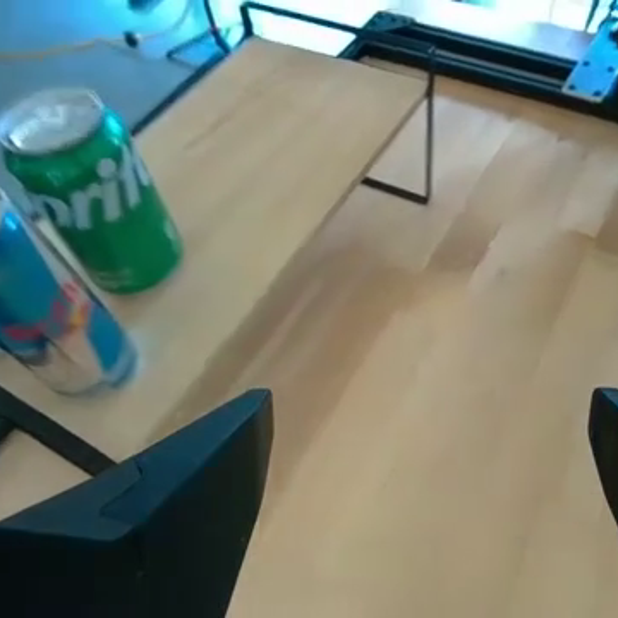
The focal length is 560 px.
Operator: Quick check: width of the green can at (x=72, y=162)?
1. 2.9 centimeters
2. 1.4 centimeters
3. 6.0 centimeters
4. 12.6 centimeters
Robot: 3. 6.0 centimeters
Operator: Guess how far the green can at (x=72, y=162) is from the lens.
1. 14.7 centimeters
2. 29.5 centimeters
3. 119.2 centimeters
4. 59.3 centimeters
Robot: 2. 29.5 centimeters
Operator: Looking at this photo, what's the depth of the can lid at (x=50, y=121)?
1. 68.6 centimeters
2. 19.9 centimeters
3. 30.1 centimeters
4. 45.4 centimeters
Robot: 3. 30.1 centimeters
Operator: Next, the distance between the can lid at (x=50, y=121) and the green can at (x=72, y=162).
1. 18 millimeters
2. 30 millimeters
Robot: 2. 30 millimeters
